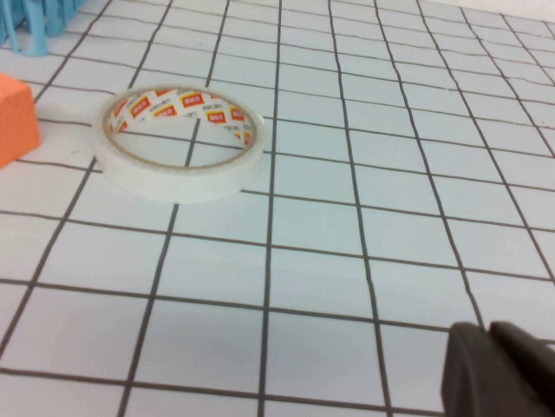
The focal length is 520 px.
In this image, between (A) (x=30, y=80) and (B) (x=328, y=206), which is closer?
(B) (x=328, y=206)

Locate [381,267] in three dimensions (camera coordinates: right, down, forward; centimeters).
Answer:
(6.2, 3.0, 29.5)

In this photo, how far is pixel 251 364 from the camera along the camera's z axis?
23.5 centimetres

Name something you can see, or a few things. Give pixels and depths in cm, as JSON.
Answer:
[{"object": "orange block", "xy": [16, 117], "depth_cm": 29.3}]

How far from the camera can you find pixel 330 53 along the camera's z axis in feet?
1.633

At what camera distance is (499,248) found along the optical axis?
1.070 feet

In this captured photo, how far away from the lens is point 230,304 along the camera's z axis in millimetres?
257

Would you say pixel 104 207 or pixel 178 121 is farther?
pixel 178 121

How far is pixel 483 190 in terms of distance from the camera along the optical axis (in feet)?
1.217

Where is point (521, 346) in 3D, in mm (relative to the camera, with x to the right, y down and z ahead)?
(47, 25, 99)

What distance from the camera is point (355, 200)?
1.104 feet

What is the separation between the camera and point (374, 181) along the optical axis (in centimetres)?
35.6

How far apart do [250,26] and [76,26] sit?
158 millimetres

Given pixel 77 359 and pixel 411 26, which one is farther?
pixel 411 26

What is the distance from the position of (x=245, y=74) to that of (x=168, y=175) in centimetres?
18.0

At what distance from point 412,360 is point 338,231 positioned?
0.088 meters

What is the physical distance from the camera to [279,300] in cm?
26.5

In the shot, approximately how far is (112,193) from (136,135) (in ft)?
0.193
